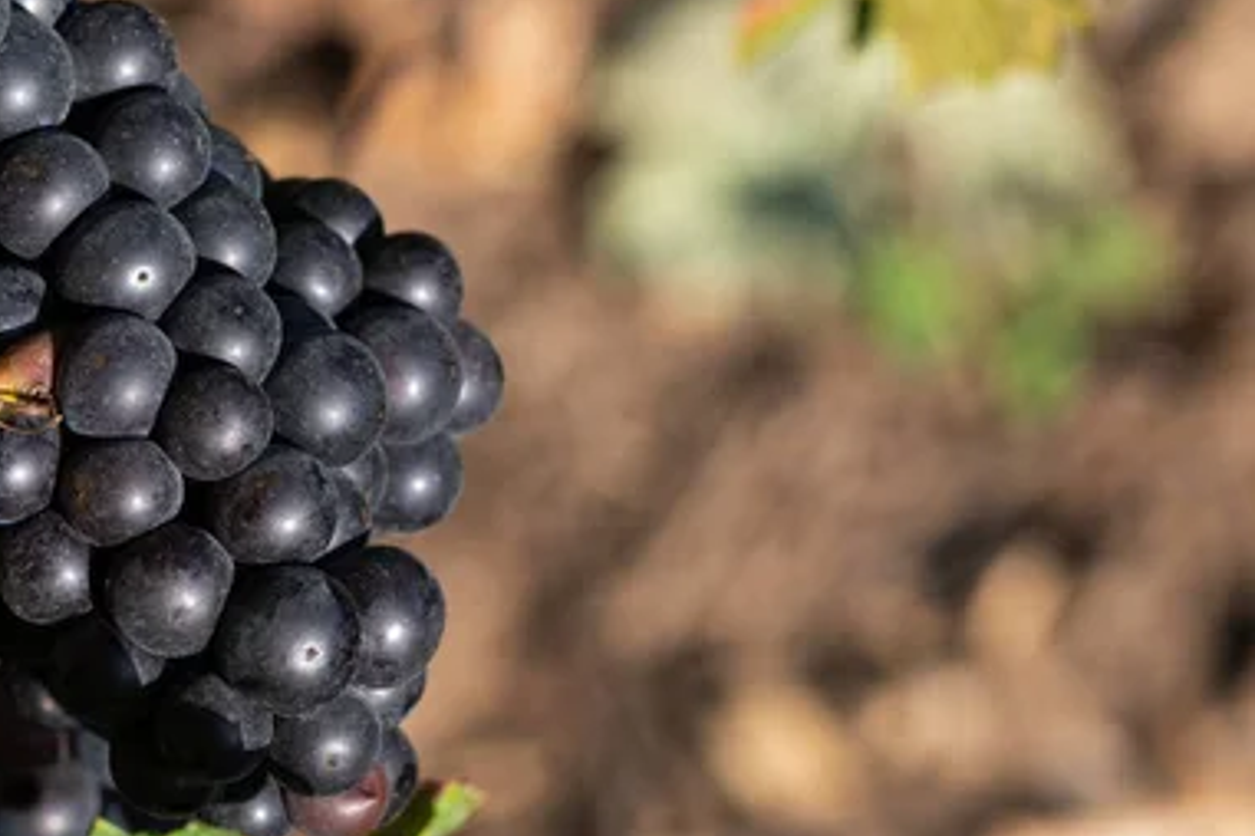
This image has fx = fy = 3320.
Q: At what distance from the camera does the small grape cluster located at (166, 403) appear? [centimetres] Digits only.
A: 32
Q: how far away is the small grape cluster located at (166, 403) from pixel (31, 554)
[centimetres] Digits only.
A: 2
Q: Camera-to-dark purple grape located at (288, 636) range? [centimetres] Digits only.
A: 32
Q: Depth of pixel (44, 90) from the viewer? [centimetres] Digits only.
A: 32
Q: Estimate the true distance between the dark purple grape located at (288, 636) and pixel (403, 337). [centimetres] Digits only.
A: 4
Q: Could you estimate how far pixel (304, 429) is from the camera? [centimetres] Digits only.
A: 33
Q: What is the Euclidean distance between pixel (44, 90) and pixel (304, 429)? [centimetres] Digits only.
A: 4
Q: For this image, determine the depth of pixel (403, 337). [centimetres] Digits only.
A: 34
